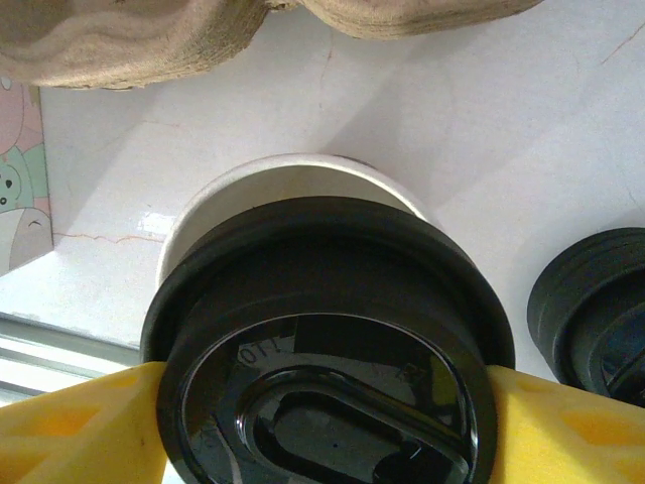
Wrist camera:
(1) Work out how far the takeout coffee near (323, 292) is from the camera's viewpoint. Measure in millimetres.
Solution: 71 millimetres.
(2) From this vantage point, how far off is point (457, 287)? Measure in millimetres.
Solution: 89 millimetres.
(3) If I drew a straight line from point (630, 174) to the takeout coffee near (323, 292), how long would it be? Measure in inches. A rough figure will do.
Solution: 8 inches.
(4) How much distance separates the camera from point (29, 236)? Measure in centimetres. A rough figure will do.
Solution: 22 centimetres.
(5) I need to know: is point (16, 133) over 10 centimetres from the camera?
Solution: Yep.
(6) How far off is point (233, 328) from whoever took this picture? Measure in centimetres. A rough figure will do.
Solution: 7 centimetres.
